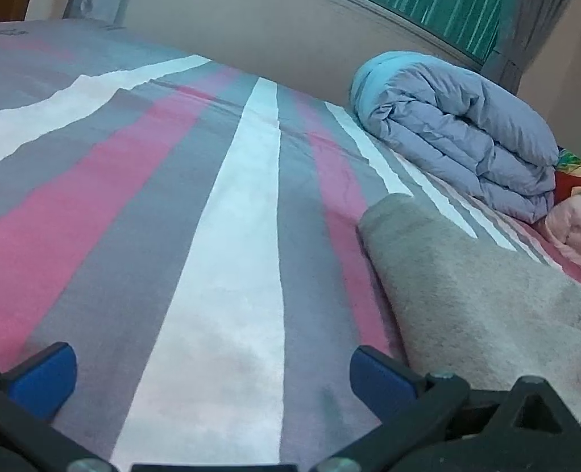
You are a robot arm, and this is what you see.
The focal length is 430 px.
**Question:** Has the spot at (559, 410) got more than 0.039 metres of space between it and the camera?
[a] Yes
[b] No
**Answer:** a

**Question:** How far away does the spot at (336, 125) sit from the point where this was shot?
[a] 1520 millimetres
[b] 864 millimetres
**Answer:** b

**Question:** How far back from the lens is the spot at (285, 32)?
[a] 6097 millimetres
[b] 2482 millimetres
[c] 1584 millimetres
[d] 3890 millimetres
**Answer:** c

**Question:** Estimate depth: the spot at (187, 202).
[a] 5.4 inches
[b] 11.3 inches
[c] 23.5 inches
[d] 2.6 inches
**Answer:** b

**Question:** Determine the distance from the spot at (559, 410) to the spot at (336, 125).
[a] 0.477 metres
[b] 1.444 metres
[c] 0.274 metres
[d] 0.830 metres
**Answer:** d

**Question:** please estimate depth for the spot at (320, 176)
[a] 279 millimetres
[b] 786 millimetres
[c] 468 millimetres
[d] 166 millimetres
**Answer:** c

